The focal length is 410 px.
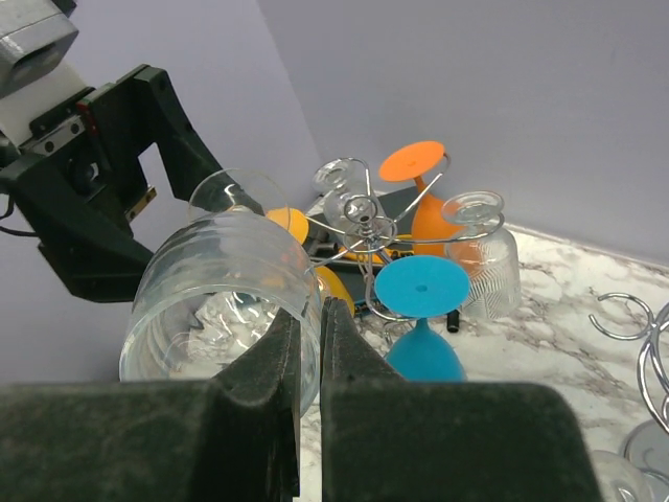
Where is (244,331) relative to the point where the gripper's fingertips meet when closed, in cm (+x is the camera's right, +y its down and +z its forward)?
(-3.1, 1.1, 1.4)

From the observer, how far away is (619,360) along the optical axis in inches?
22.24

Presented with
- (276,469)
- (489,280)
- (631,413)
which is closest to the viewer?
(276,469)

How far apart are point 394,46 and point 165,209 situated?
1.777 feet

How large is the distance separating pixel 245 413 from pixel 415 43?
0.760 metres

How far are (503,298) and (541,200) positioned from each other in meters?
0.411

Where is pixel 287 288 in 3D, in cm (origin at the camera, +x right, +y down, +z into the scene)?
(-1.7, 1.2, 14.0)

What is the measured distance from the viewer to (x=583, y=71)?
55.1cm

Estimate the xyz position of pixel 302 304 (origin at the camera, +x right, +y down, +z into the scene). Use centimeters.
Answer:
(-1.2, 1.7, 13.6)

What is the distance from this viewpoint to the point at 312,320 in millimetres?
132

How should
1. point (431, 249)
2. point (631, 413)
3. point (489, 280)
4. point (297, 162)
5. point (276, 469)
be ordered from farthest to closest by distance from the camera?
1. point (297, 162)
2. point (631, 413)
3. point (431, 249)
4. point (489, 280)
5. point (276, 469)

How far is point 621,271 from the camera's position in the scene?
663 millimetres

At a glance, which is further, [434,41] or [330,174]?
[434,41]

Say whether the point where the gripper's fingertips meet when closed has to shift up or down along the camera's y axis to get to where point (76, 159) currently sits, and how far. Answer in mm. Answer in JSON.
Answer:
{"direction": "up", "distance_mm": 77}

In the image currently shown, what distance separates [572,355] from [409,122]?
0.510 metres

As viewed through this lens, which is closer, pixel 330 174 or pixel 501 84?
pixel 330 174

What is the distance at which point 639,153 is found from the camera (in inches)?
22.59

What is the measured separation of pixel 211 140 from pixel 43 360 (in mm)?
532

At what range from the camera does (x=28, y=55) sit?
0.185 meters

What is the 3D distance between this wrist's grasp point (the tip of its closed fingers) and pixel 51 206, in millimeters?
159

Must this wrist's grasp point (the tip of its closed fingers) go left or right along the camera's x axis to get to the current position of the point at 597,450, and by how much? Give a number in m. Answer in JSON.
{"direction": "right", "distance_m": 0.026}

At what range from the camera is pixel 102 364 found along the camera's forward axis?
2.748 ft

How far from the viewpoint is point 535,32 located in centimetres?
55.8

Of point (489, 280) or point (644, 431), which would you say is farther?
point (644, 431)

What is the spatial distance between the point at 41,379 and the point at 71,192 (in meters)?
0.733

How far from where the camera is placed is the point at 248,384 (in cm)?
7.6

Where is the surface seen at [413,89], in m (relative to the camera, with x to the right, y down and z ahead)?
(0.141, -0.306, 0.758)
